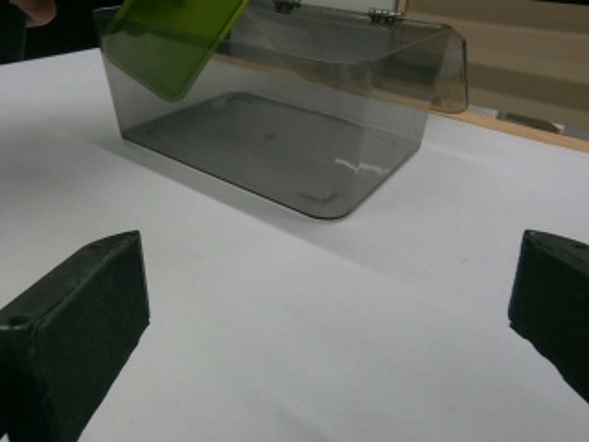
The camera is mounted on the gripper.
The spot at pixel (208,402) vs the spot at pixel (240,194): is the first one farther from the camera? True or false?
False
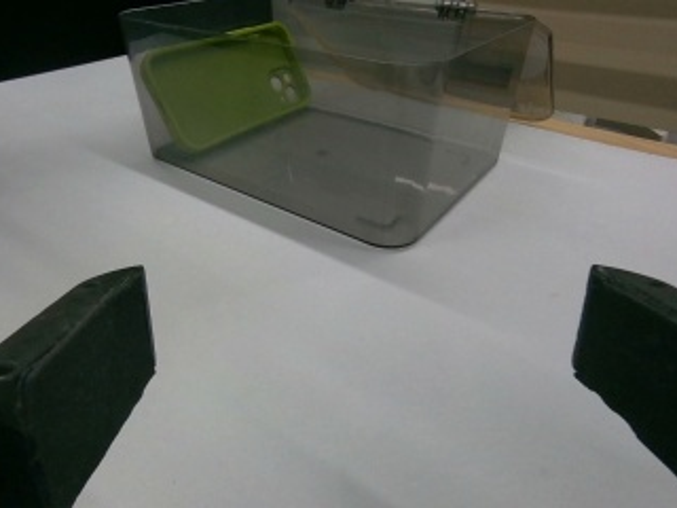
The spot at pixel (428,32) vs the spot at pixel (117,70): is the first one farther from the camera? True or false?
False
